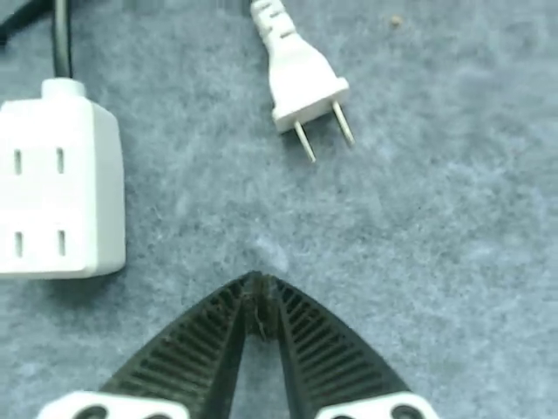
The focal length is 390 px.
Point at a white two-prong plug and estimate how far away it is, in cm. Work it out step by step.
Position in the image: (307, 89)
Endpoints: (269, 84), (333, 71)
Size in pixels = √((333 - 269)² + (84 - 71)²) = 65 px
Physical size ≈ 1.9 cm
Distance from the camera = focal length · physical size / size in pixels = 390 · 1.9 / 65 = 11.4 cm
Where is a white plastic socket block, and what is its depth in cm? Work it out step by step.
Position in the image: (61, 148)
Endpoints: (62, 78), (62, 278)
Size in pixels = 278 - 78 = 200 px
Physical size ≈ 5.6 cm
Distance from the camera = focal length · physical size / size in pixels = 390 · 5.6 / 200 = 10.9 cm
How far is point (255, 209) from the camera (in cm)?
12.5
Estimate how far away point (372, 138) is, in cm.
12.4
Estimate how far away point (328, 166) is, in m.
0.12
